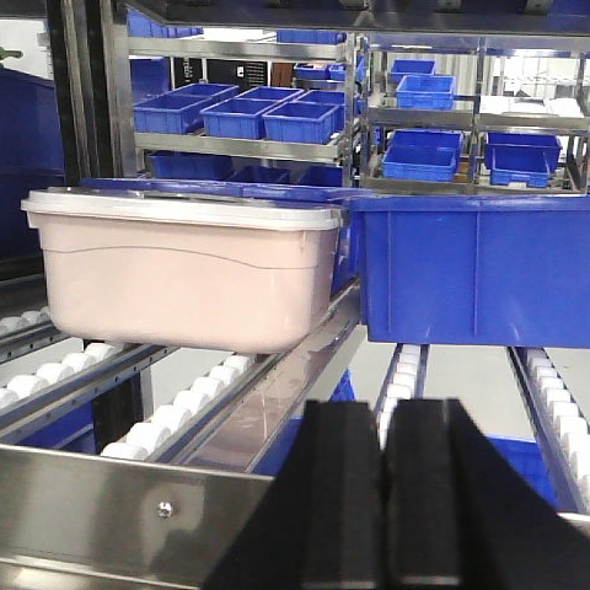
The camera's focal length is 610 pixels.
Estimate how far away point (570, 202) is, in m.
0.638
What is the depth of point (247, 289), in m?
0.594
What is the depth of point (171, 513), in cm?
33.8
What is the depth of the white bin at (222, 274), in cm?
61.4
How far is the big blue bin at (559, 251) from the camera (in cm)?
69.9
